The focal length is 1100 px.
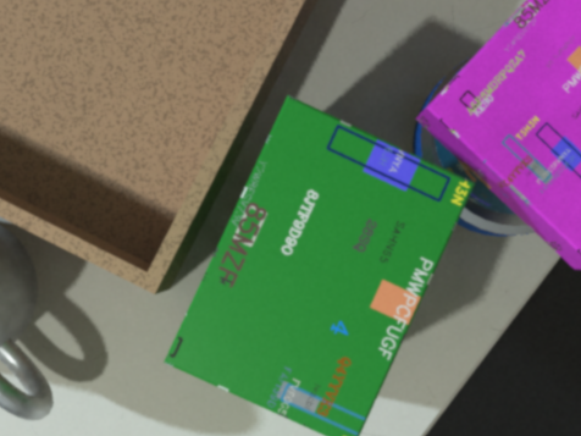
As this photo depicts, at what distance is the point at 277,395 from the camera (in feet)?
1.120

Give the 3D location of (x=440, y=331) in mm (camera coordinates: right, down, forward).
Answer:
(71, 54, 519)

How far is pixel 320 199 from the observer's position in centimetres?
34.4

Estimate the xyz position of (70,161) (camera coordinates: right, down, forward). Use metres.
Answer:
(-0.102, -0.026, 0.515)

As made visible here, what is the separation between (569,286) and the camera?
3.857 feet

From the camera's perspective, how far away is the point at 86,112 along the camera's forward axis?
516 millimetres

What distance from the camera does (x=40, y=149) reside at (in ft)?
1.688

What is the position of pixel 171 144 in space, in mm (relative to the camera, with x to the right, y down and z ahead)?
(-56, -34, 516)

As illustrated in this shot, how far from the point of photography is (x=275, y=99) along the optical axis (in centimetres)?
52.1

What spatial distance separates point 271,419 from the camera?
0.515 meters

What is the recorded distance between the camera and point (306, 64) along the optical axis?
0.522 metres

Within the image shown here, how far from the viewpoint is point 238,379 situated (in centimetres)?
34.1
